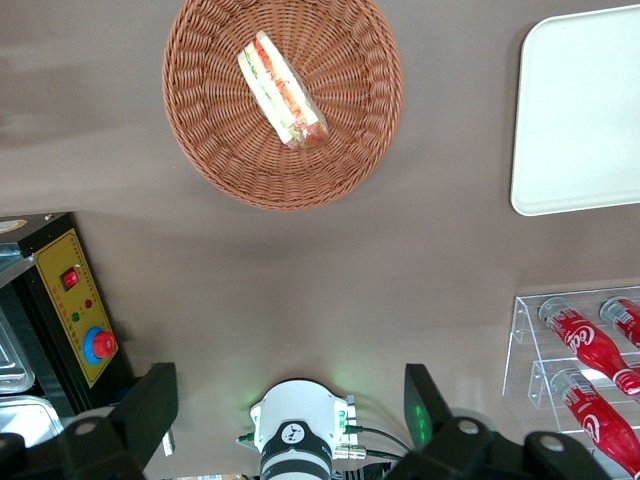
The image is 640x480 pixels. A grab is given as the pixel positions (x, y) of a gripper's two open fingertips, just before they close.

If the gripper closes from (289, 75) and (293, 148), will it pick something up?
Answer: No

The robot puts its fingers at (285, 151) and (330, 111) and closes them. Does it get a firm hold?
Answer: Yes

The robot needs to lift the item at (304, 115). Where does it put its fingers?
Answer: [[264, 133], [320, 91]]

